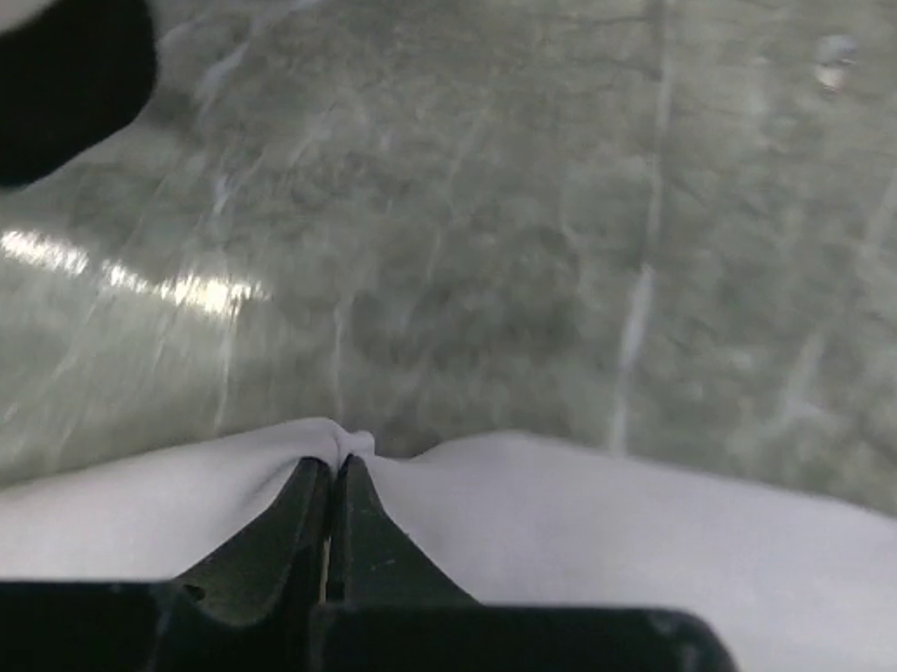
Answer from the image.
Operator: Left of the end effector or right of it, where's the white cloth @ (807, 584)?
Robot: right
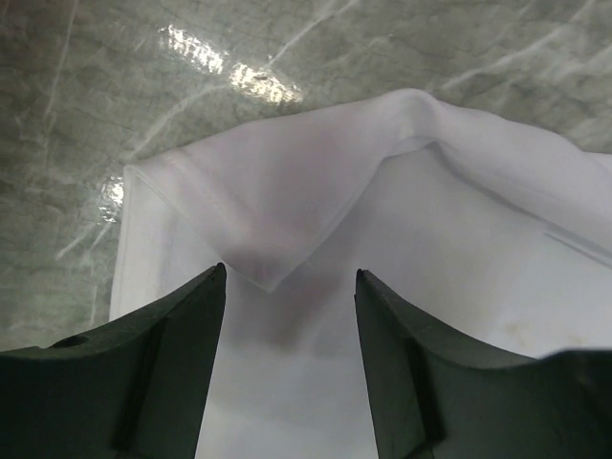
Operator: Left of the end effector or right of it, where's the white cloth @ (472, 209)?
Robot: right
